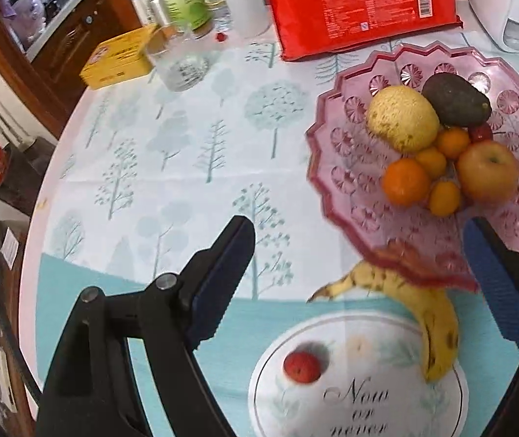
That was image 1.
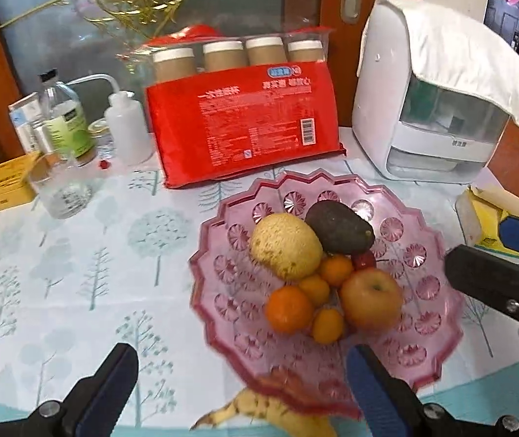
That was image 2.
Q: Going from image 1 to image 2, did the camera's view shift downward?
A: no
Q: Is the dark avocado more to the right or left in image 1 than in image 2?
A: right
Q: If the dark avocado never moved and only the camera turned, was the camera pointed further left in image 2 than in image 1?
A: no
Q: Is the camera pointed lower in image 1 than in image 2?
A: yes
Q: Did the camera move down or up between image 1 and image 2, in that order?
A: up
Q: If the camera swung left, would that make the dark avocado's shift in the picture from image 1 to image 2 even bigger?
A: no
